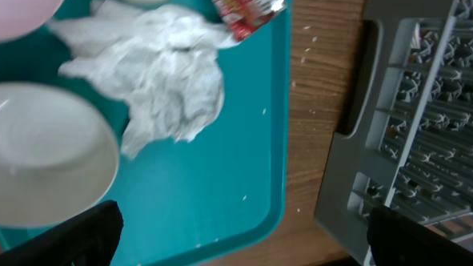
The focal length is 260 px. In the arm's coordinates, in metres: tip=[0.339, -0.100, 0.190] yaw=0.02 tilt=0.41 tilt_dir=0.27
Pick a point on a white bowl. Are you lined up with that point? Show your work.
White bowl: pixel (54, 147)
Where the gripper would land: (173, 98)
Gap right in the picture ≈ -0.108 m
Gap up in the picture ≈ -0.041 m
Picture right, in the arm's axes = (cos(yaw), sin(yaw)) = (cos(0.02), sin(0.02)) = (1.000, 0.020)
Picture up, in the arm's axes = (-sin(yaw), cos(yaw)) = (-0.020, 1.000)
Move = gap right × picture right + gap up × picture up = -0.108 × (1.000, 0.020) + (-0.041) × (-0.020, 1.000) = (-0.107, -0.043) m
New position = tip + move = (0.339, -0.100) + (-0.107, -0.043) = (0.232, -0.143) m
Distance to move = √((-0.107)² + (-0.043)²) = 0.115 m
Lined up (within 0.02 m)? 0.115 ≥ 0.02, so no
